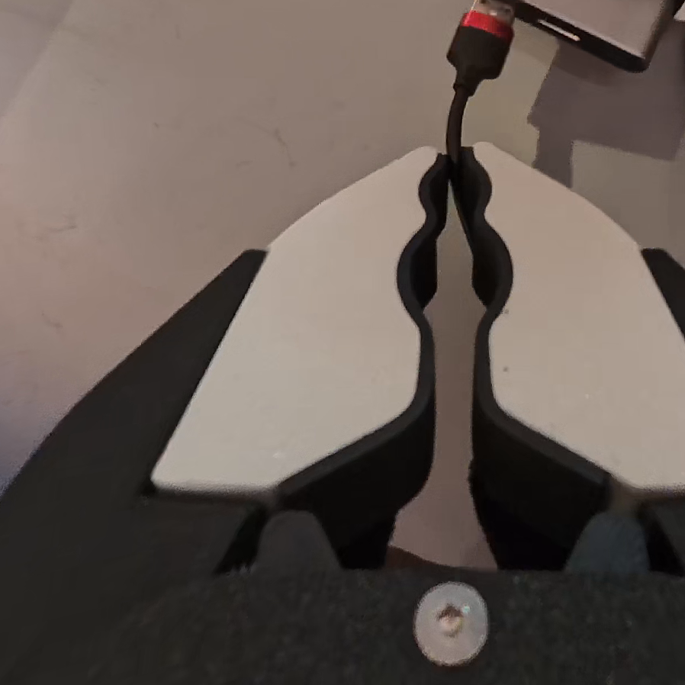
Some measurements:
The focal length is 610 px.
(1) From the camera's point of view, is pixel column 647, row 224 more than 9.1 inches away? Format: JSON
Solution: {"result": false}
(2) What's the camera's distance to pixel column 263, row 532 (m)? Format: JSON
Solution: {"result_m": 0.067}
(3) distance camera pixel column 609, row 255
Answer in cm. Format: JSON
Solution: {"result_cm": 8.7}
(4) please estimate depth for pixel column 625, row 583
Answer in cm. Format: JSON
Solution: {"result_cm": 5.4}
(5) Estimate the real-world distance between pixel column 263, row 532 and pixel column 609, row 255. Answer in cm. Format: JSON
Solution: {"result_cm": 5.9}
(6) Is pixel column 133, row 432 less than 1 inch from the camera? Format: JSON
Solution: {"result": false}
